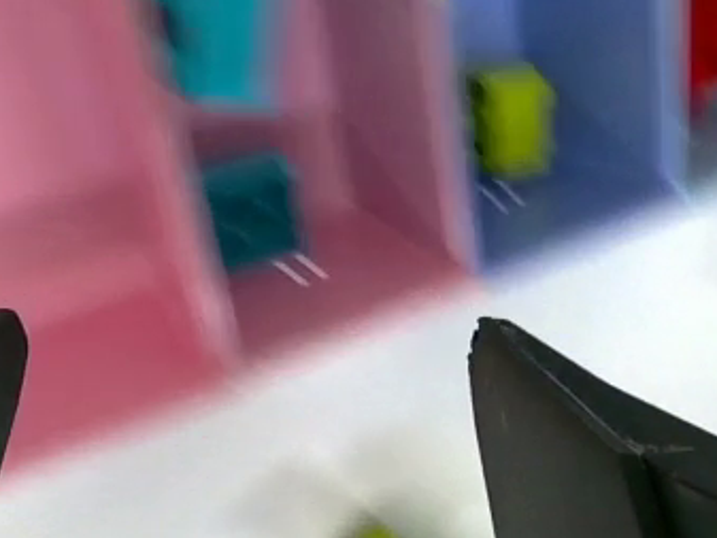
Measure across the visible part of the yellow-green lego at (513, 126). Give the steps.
Real size ~ 3.7 cm
Edge pixels: (508, 68), (519, 178)
Size in the image = sqrt((519 - 508)**2 + (178 - 68)**2) = 111 px
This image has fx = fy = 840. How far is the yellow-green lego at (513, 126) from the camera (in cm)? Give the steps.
Depth = focal length * real size / size in the image = 840 * 3.7 / 111 = 28.0 cm
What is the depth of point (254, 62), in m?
0.200
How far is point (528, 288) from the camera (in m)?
0.341
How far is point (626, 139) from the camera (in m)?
0.261
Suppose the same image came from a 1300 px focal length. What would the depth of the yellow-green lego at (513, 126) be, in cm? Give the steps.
Depth = focal length * real size / size in the image = 1300 * 3.7 / 111 = 43.3 cm
